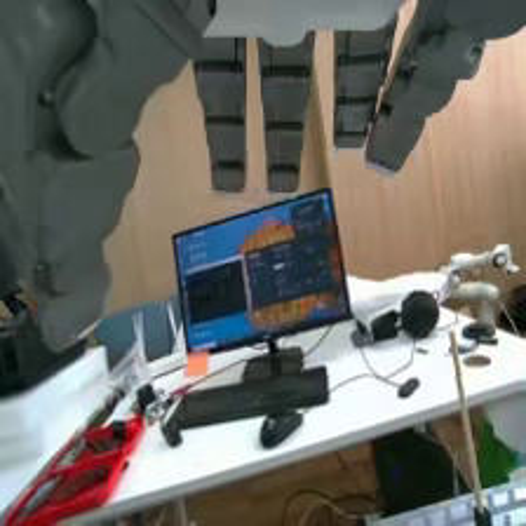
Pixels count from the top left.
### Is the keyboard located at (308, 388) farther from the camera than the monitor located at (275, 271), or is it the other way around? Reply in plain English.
The monitor.

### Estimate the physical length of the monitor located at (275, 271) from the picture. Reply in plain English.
Somewhere around 54.2 cm.

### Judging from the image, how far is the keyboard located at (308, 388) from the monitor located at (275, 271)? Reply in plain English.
They're about 31.3 cm apart.

